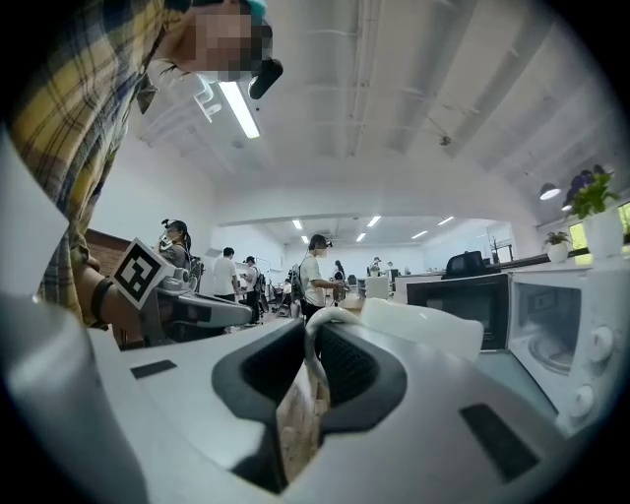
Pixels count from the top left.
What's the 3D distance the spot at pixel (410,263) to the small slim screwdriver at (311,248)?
not in view
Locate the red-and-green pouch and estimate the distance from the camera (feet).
no red-and-green pouch visible
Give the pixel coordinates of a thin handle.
(312,366)
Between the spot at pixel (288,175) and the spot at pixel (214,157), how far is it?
5.2 ft
